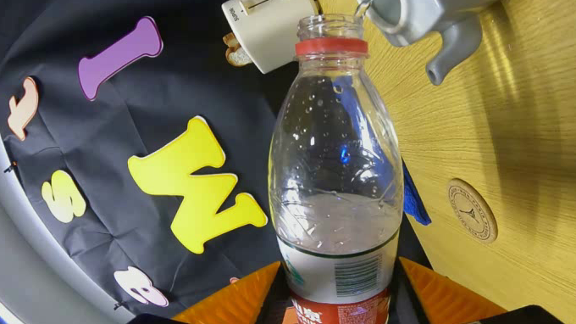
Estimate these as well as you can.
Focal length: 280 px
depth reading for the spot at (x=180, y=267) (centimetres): 73.3
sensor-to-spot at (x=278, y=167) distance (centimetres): 10.5
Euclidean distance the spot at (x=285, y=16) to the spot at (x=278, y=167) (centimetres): 34.2
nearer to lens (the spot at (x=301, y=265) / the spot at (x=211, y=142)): spot at (x=301, y=265)
